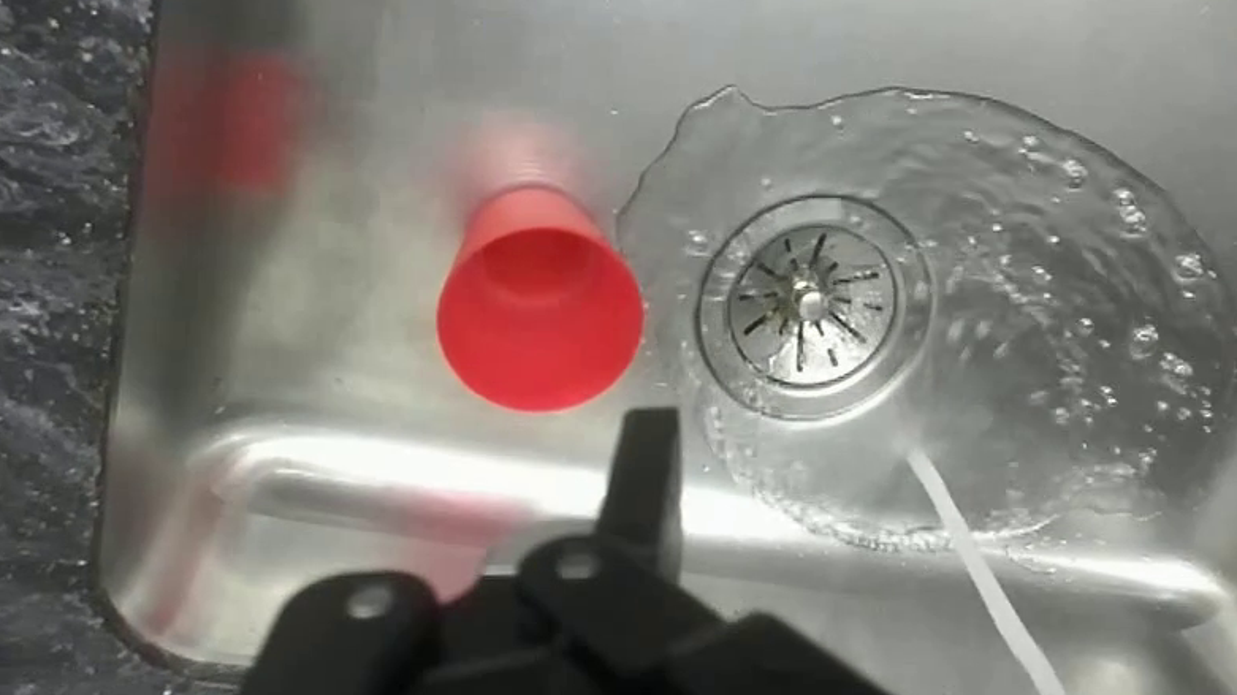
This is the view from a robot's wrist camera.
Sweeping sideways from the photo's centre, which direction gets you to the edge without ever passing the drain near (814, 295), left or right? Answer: Left.
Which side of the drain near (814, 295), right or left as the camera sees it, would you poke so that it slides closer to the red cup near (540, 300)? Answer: Right.
